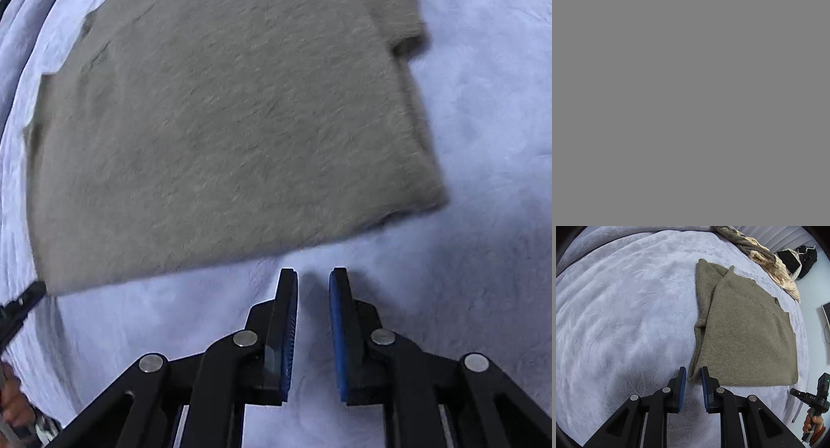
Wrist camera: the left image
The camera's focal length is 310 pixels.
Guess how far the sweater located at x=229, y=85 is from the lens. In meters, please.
Roughly 0.149 meters.
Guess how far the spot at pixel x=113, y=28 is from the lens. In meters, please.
Roughly 0.215 meters.
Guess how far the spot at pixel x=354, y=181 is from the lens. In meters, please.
Roughly 0.118 meters.
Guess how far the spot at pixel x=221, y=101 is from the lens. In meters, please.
Roughly 0.151 meters.
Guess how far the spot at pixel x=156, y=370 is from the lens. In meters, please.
Roughly 0.071 meters.
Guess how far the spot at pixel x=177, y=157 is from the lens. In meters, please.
Roughly 0.166 meters.
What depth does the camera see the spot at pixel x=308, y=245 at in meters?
The spot at pixel x=308, y=245 sits about 0.127 meters away.
